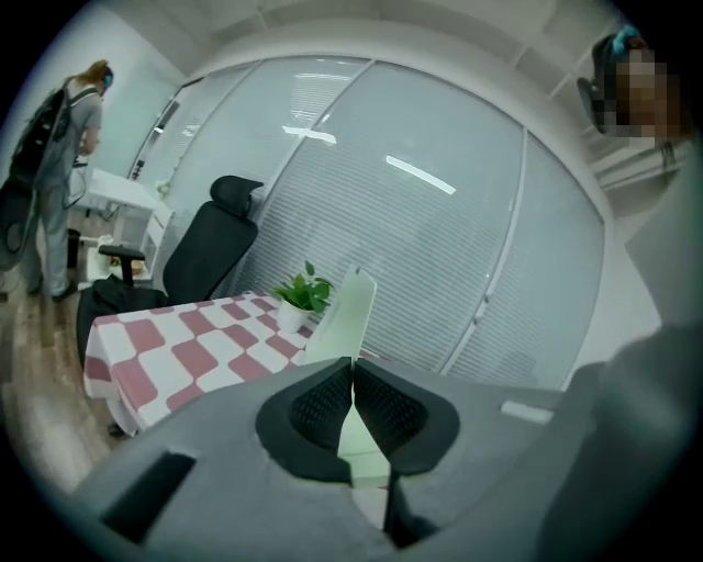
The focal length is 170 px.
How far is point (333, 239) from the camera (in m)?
0.687
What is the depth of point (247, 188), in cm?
57.3
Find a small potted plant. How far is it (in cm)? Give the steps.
Pixel: (303, 298)
Edges: (278, 318), (323, 279)
Size in pixels = √((323 − 278)² + (318 − 279)²) = 60 px
True size ≈ 18.8 cm
Depth = focal length × true size / size in pixels = 170 × 18.8 / 60 = 53.3 cm
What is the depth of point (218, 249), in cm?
55.6
